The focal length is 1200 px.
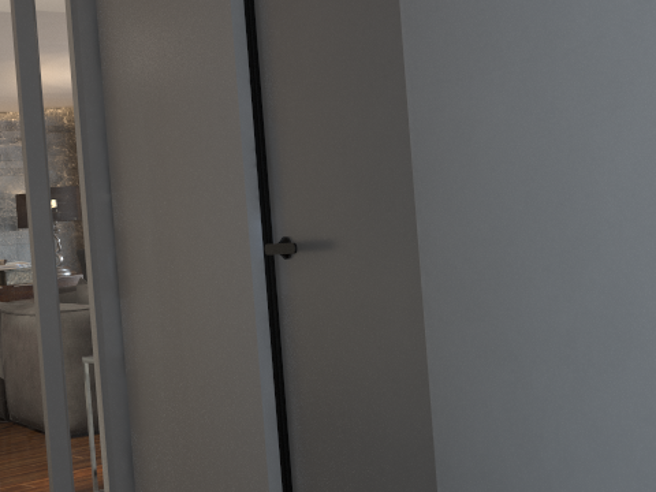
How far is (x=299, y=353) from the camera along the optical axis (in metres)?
3.14

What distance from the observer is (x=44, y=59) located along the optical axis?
4.09 meters

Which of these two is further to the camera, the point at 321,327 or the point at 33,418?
the point at 33,418

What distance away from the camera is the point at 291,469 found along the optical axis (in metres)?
3.24

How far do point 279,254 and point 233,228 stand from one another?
19 cm

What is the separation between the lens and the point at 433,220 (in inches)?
83.2

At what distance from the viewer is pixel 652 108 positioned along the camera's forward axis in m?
1.61

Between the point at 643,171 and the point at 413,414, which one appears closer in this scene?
the point at 643,171

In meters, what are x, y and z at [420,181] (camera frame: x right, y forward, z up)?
(0.17, 2.14, 0.12)

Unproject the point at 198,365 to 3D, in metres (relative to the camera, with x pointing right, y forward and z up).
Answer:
(-0.37, 3.61, -0.35)

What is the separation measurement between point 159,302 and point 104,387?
48cm

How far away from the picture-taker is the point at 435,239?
211 centimetres

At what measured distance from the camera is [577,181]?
1.76m

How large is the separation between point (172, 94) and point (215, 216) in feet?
1.46

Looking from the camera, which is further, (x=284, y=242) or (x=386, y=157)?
(x=284, y=242)

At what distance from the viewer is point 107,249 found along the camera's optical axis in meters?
4.19

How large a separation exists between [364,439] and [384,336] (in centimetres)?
28

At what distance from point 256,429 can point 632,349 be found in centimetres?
175

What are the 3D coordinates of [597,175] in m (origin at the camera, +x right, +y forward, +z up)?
(0.39, 1.72, 0.10)

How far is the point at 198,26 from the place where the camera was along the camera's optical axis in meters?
3.42

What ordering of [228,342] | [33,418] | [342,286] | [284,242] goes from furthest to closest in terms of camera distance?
[33,418] > [228,342] > [284,242] > [342,286]

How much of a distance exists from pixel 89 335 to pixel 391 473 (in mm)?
1678

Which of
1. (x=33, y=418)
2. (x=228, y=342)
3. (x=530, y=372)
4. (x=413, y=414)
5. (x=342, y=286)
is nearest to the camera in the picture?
(x=530, y=372)
